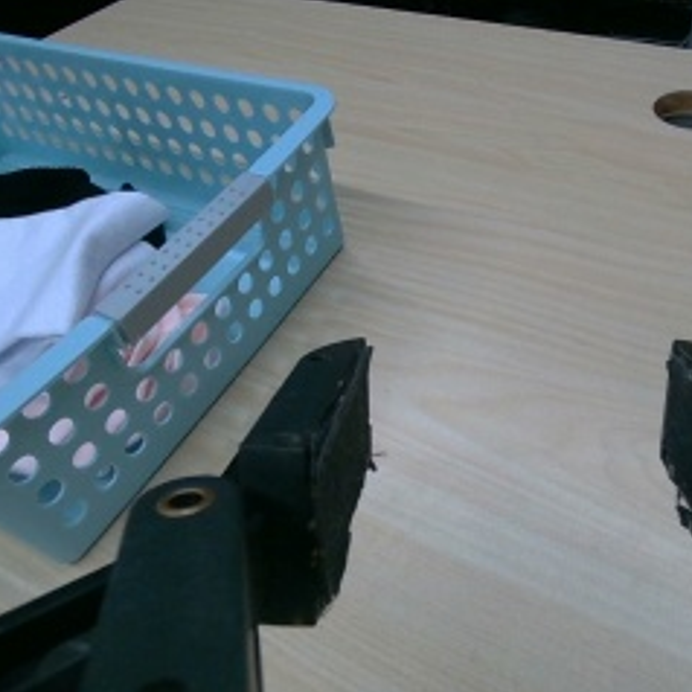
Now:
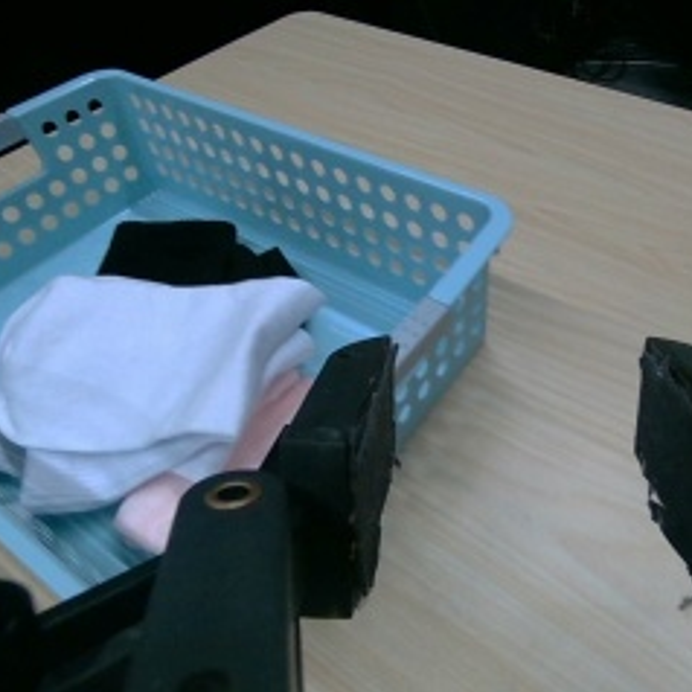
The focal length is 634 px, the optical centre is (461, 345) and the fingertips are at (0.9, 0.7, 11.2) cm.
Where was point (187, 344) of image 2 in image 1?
[21, 268]
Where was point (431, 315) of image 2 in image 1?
[250, 186]
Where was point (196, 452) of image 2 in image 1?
[34, 359]
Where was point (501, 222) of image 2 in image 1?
[323, 103]
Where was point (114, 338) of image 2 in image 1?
out of view
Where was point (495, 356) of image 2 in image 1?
[356, 258]
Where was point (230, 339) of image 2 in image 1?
[62, 251]
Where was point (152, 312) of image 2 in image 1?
out of view
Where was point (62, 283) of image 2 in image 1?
out of view
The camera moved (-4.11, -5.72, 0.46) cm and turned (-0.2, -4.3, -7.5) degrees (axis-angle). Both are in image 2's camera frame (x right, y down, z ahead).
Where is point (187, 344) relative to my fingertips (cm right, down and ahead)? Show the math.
In image 1: (21, 268)
Lens distortion: small
With the camera's turn undone = (21, 268) rotated by (0.2, 4.3, 7.5) degrees = (101, 218)
Disparity in y = 218 - 344 = -126 px
Pixels from centre = 218 - 345 = -127 px
Depth = (focal length * move down - pixels from centre * move ahead) / disparity = (634 * (-5.72) - (-127) * 0.46) / (-126) = (-3626.48 - (-58.42)) / (-126) = -3568.06 / (-126) = 28.3 cm
Right of the camera = (x - centre x) * depth / focal length = (187 - 461) * 28.3 / 634 = -12.2 cm
Down from the camera = (y - centre y) * depth / focal length = (344 - 345) * 28.3 / 634 = 0.0 cm
Offset = (right, down, depth) - fingertips = (-12.2, 0.0, 28.3) - (0.9, 0.7, 11.2) = (-13.1, -0.7, 17.1) cm
Would the fingertips close on that exact spot? no
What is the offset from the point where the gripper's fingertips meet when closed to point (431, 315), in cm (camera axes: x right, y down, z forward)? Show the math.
In image 1: (250, 186)
Lens distortion: small
With the camera's turn undone = (250, 186) rotated by (0.2, 4.3, 7.5) degrees = (323, 164)
Disparity in y = 164 - 315 = -151 px
Pixels from centre = 164 - 345 = -181 px
Depth = (focal length * move down - pixels from centre * move ahead) / disparity = (634 * (-5.72) - (-181) * 0.46) / (-151) = (-3626.48 - (-83.26)) / (-151) = -3543.22 / (-151) = 23.5 cm
Right of the camera = (x - centre x) * depth / focal length = (431 - 461) * 23.5 / 634 = -1.1 cm
Down from the camera = (y - centre y) * depth / focal length = (315 - 345) * 23.5 / 634 = -1.1 cm
Offset = (right, down, depth) - fingertips = (-1.1, -1.1, 23.5) - (0.9, 0.7, 11.2) = (-2.0, -1.8, 12.3) cm
Would the fingertips close on that exact spot? no
